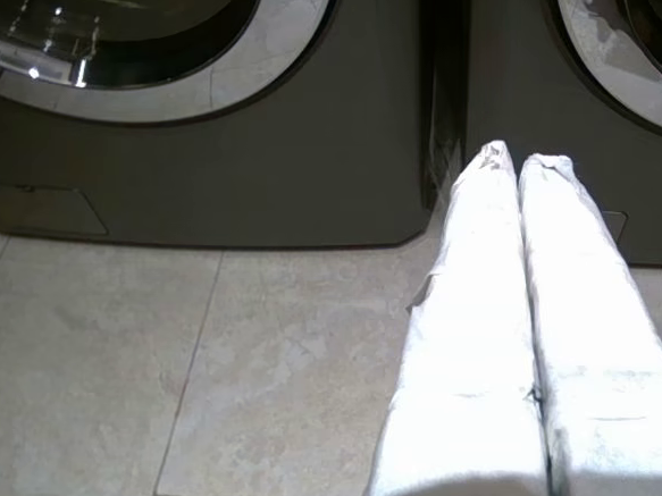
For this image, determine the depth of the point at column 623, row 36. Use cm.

69.4 cm

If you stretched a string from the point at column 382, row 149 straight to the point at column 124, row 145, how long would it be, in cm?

31.3 cm

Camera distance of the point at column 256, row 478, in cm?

96.5 cm

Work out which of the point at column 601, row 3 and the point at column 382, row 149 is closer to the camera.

the point at column 601, row 3

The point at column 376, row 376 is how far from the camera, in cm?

101.5 cm

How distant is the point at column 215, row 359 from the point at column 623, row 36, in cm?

67.9 cm

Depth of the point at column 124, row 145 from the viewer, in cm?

95.2 cm

